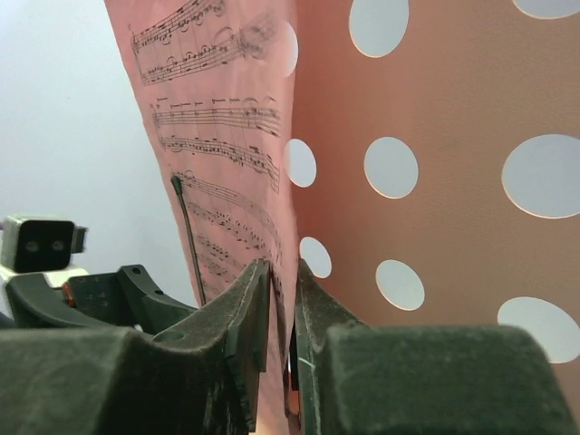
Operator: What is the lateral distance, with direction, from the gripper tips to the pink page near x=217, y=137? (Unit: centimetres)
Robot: 2.5 centimetres to the left.
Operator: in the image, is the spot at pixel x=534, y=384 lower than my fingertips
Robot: Yes.
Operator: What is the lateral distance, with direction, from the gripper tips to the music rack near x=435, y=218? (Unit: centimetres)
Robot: 4.9 centimetres to the right.
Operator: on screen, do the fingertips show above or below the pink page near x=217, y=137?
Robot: Below.
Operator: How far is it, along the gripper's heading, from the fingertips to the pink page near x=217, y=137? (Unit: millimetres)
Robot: Roughly 40 millimetres.
